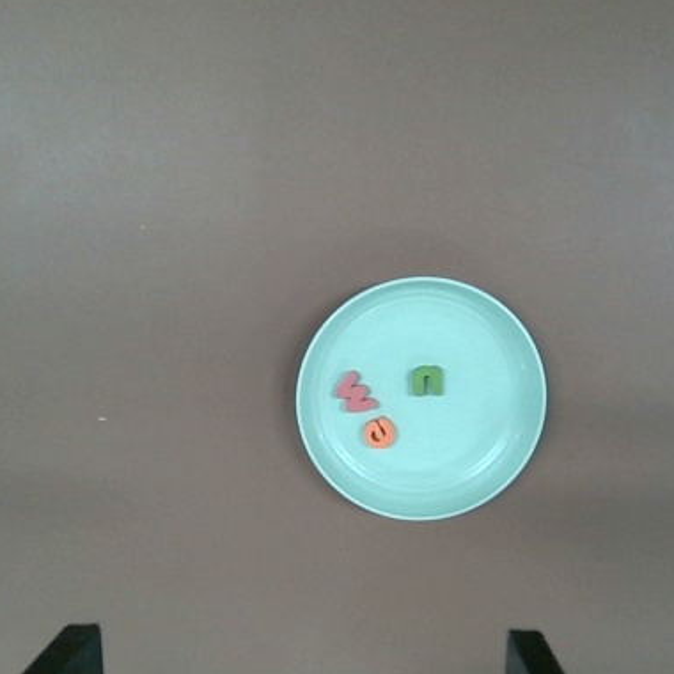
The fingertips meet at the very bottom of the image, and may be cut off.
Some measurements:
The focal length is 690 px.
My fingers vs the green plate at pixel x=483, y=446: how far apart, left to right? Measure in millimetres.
right by 121
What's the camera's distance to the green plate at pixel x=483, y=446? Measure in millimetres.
571
